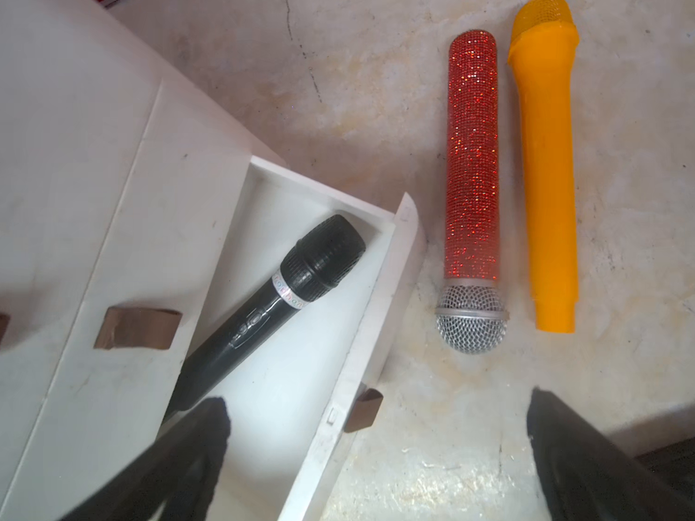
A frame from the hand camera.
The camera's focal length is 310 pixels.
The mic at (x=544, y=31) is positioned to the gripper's right.
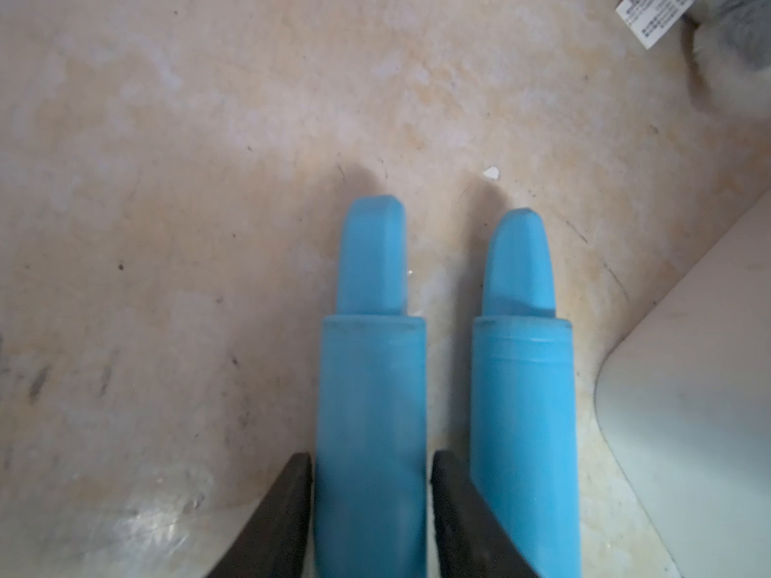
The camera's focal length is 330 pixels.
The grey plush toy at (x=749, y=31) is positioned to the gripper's right.
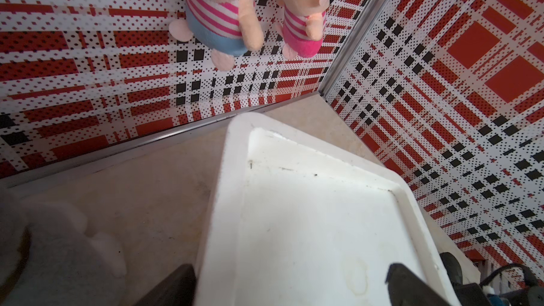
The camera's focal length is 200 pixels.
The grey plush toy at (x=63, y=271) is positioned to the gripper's left.
